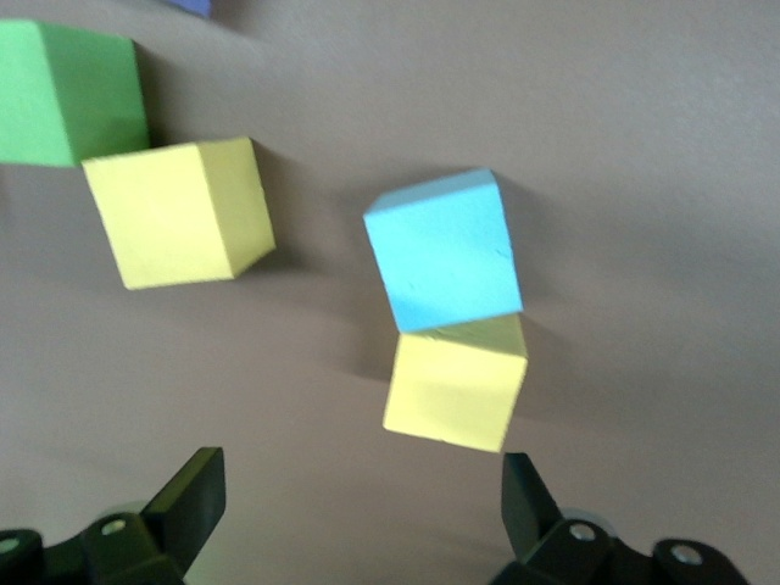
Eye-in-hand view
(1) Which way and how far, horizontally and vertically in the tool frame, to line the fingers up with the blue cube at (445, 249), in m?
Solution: 0.033 m right and 0.079 m up
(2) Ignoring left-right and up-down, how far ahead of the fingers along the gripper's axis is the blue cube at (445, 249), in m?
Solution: 0.051 m
